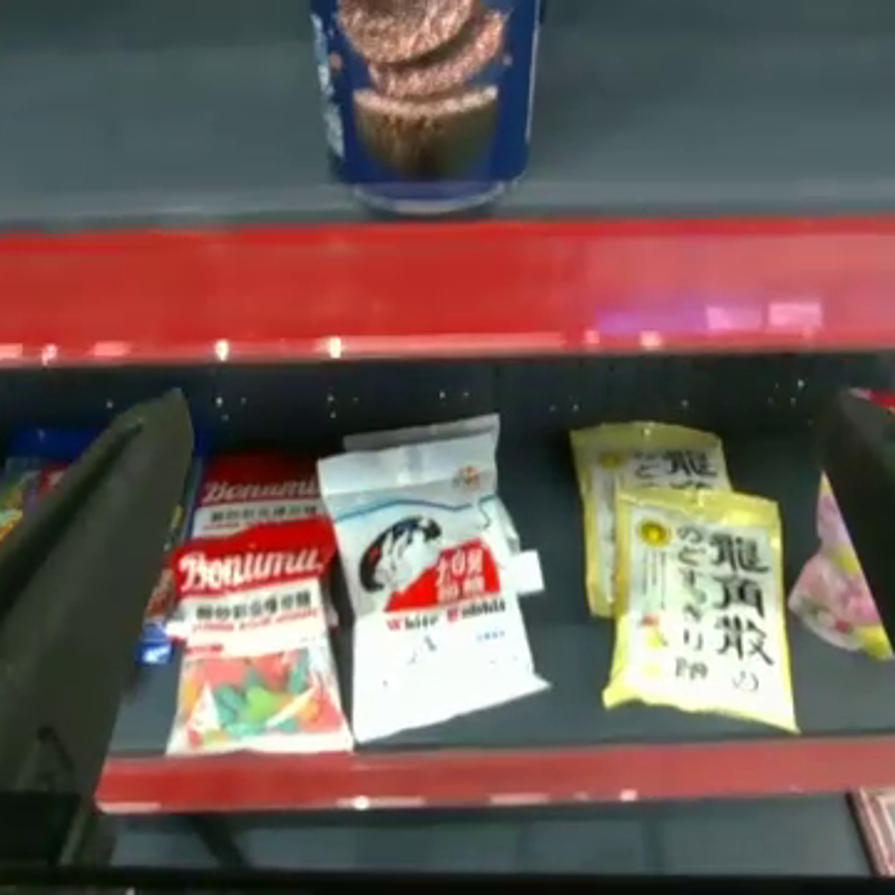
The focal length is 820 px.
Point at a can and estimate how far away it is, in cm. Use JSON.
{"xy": [426, 60], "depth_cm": 22.0}
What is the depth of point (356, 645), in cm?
58.8
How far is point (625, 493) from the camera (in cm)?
66.9
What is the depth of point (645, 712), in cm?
57.4
